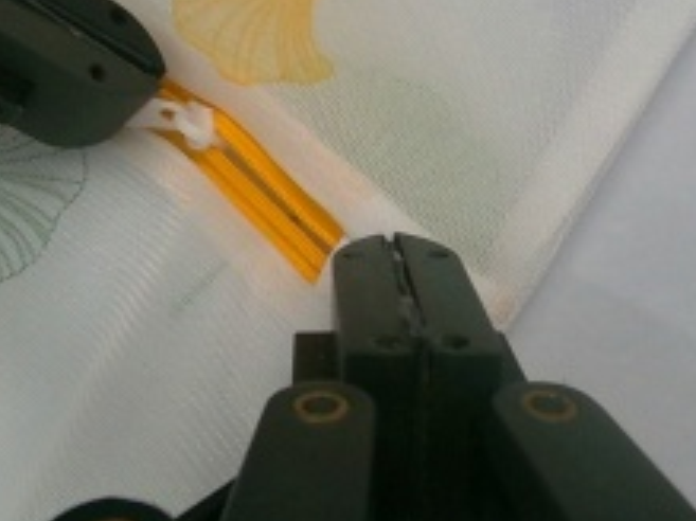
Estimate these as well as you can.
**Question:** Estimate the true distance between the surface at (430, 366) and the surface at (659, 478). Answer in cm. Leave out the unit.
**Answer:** 2.3

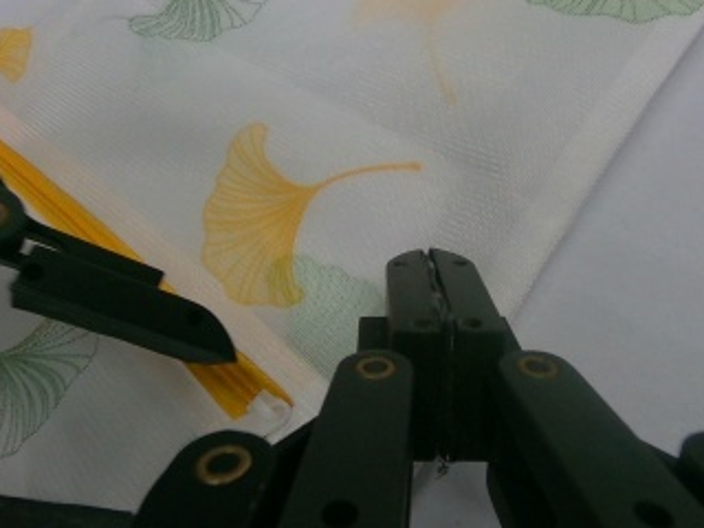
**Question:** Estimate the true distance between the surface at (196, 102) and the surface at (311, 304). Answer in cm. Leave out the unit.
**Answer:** 8.0

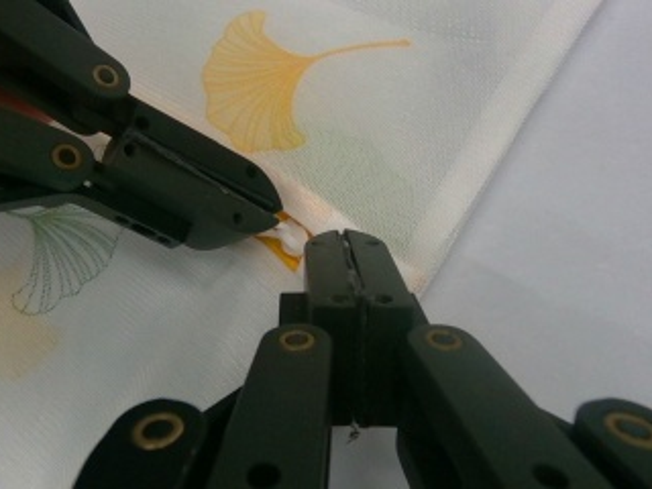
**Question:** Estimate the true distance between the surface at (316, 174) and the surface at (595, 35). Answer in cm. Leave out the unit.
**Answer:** 8.7

